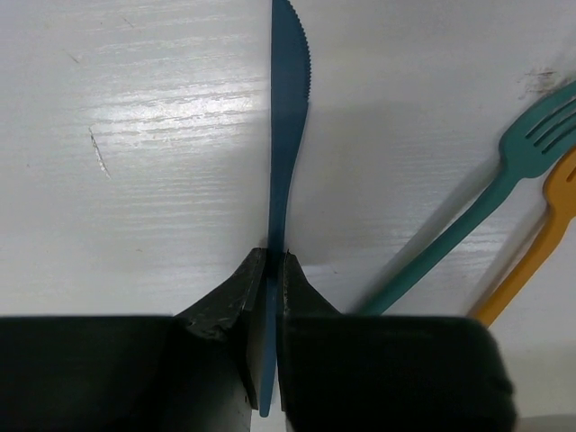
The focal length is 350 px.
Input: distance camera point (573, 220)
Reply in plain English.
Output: The distance from the camera to point (573, 220) is 14.5cm.
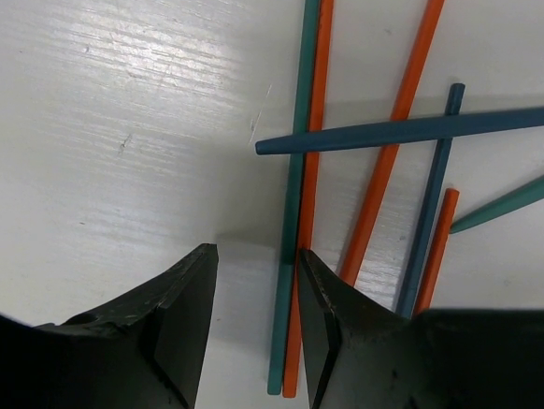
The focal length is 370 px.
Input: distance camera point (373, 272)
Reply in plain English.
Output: The distance from the camera to point (373, 272) is 16.1cm.
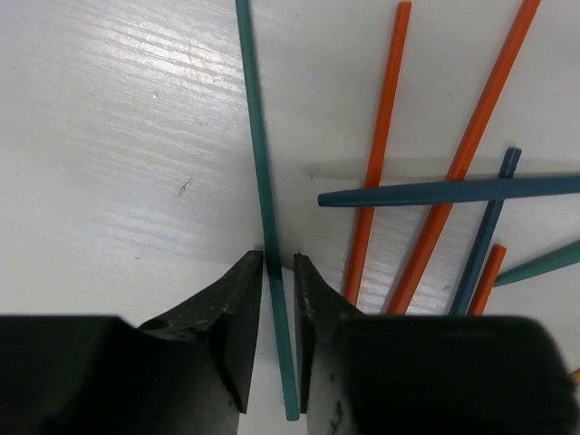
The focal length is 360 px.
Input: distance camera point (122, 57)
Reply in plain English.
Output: The distance from the camera to point (122, 57) is 12.4cm.
